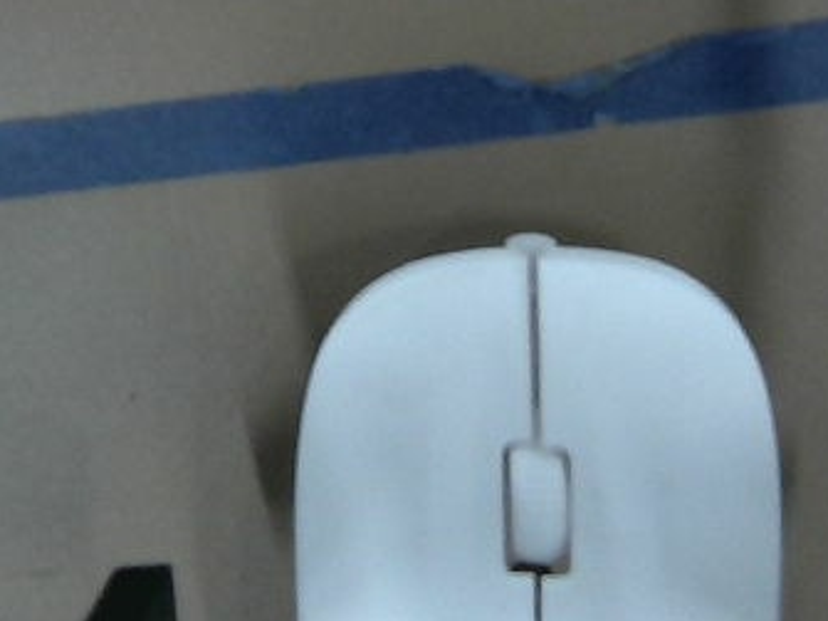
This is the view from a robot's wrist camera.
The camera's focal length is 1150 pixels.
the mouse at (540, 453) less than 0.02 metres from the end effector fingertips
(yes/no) No
